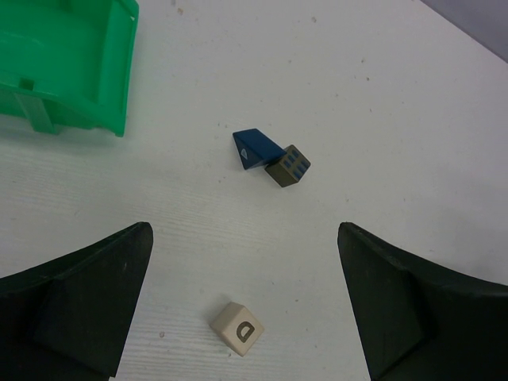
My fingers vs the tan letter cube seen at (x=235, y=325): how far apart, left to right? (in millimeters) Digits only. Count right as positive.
-11
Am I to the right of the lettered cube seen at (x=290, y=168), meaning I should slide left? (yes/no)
No
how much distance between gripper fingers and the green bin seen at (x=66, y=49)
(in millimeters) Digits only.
243
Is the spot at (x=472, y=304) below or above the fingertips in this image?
Below
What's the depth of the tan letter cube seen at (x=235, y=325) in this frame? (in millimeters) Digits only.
256
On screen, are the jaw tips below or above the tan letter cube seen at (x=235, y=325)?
Above
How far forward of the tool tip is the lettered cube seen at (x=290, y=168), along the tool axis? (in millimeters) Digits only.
143
